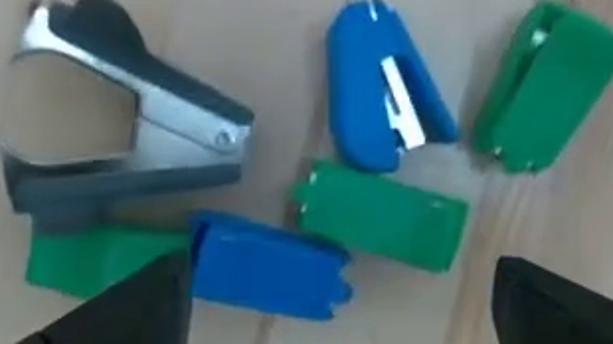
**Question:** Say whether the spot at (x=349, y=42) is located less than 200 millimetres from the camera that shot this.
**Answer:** yes

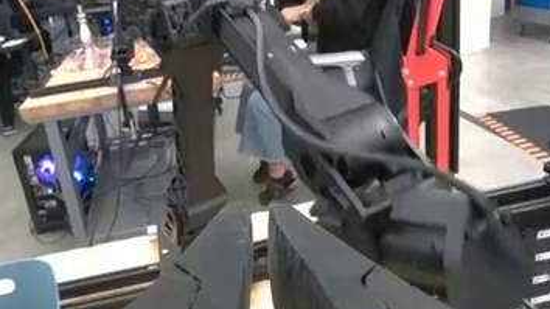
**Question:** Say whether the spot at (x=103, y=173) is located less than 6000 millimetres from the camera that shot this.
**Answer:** yes

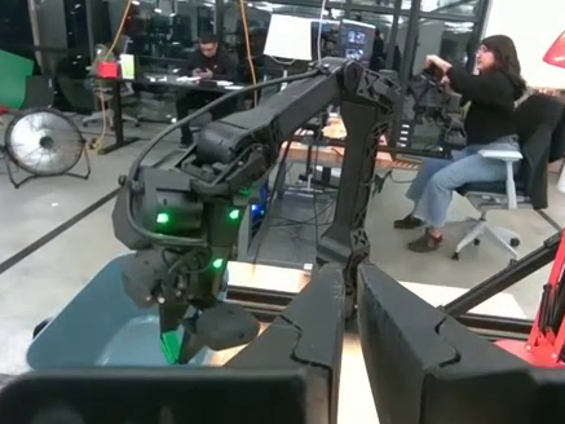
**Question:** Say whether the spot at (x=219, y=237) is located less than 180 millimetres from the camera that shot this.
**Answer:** no

